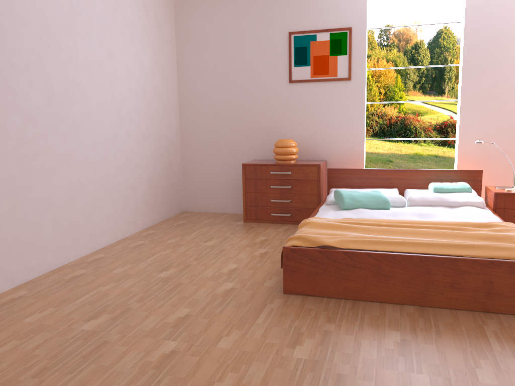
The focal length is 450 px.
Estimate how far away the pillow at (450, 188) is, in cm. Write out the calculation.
Opposite edges: (428, 188), (471, 187)
Physical size: about 38.4 cm
Size in the image = sqrt((471 - 428)^2 + (188 - 187)^2) = 43 px
Distance from the camera = focal length * physical size / size in the image = 450 * 38.4 / 43 = 401.9 cm
